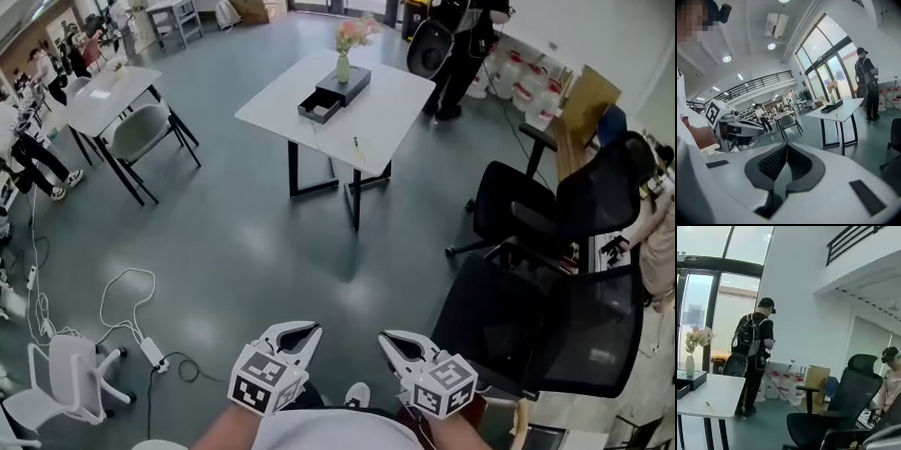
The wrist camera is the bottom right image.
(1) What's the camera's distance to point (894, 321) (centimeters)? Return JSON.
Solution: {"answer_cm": 428.8}
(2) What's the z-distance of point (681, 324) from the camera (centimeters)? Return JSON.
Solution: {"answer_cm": 327.5}
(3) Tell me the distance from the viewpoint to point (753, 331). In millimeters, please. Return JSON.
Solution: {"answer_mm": 1863}
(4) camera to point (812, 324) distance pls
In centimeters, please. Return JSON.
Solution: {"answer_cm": 368.6}
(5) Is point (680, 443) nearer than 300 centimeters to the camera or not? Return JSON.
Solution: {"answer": true}
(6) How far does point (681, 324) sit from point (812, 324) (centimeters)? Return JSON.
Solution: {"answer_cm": 302.3}
